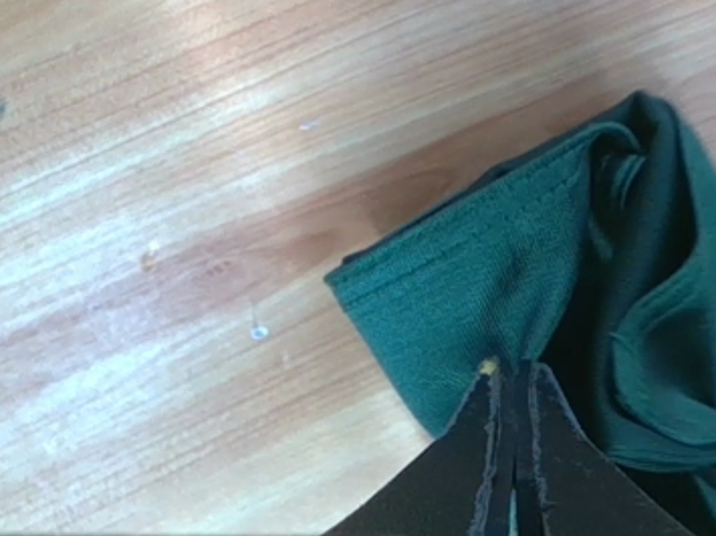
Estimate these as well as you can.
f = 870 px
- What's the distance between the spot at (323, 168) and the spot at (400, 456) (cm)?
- About 6.7 cm, straight-line.
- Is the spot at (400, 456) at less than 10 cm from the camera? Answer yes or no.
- no
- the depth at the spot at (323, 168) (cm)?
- Depth: 18.5 cm.
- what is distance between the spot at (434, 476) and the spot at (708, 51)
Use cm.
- Approximately 13.6 cm.
